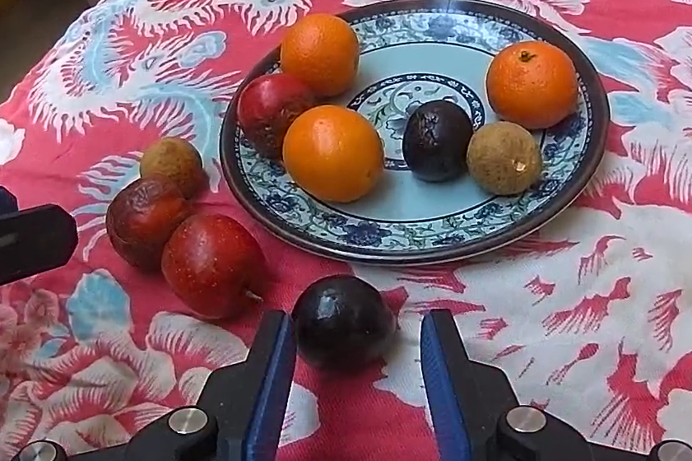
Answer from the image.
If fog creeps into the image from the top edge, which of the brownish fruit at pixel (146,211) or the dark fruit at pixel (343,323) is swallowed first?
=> the brownish fruit
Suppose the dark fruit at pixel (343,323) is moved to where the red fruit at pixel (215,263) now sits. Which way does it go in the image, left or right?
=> left
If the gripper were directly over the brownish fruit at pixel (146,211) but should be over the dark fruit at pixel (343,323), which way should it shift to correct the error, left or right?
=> right
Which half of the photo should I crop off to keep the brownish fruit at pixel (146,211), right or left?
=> right
